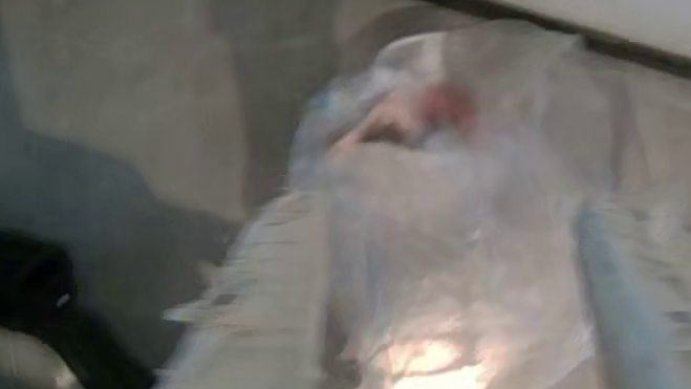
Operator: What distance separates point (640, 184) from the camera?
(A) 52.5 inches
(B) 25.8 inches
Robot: B
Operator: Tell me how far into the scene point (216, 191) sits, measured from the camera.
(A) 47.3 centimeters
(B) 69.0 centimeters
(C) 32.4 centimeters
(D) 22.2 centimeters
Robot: B
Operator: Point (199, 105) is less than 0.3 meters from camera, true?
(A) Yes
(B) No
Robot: B
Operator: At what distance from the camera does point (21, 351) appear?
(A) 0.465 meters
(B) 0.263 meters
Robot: A
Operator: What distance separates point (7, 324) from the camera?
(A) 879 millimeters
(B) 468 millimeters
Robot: B
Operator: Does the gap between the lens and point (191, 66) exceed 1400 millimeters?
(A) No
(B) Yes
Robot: A
